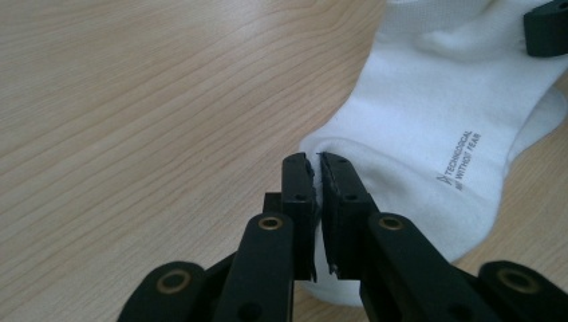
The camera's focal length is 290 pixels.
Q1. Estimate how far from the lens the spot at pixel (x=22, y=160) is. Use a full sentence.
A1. The spot at pixel (x=22, y=160) is at a depth of 14.4 cm.

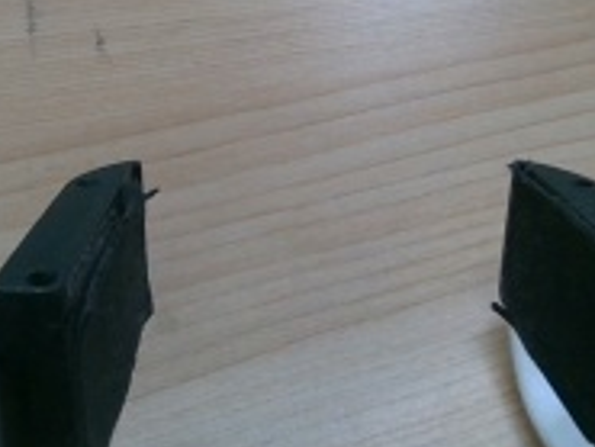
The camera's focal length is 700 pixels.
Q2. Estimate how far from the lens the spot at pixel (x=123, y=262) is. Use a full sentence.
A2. The spot at pixel (x=123, y=262) is at a depth of 9.0 cm.

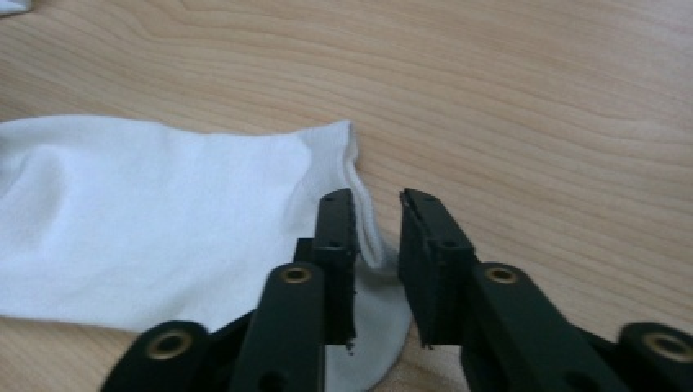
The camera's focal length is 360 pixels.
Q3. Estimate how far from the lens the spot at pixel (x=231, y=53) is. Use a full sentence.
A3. The spot at pixel (x=231, y=53) is at a depth of 17.3 cm.

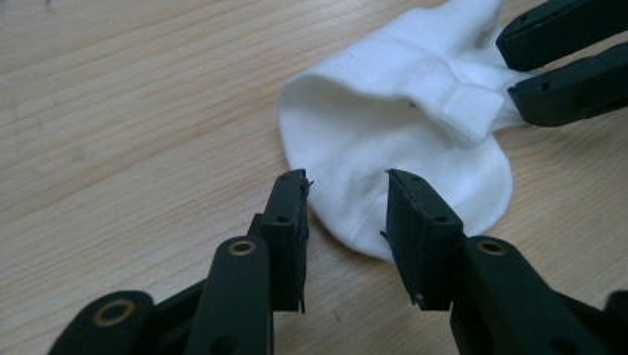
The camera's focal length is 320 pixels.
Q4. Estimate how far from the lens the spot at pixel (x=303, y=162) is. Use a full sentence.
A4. The spot at pixel (x=303, y=162) is at a depth of 12.0 cm.

